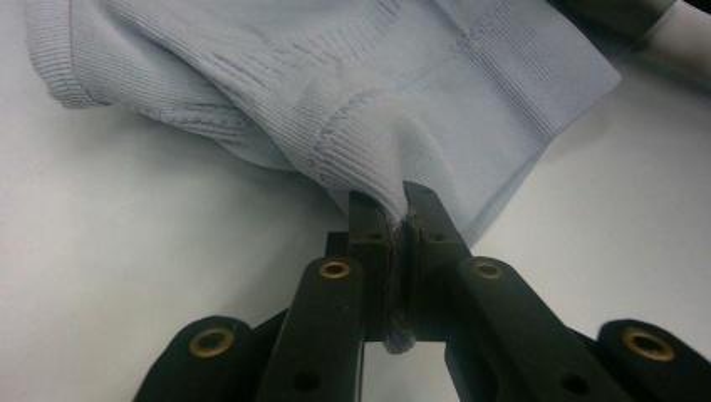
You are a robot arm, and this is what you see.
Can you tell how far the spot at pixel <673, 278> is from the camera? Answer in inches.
Around 5.8 in.
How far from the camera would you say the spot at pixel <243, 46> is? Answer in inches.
Around 4.7 in.
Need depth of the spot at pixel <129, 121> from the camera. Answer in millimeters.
Around 152 mm.
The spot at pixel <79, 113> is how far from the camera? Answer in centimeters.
Around 15.1 cm.
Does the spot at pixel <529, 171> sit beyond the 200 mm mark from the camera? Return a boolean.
False
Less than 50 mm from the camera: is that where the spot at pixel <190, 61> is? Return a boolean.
False
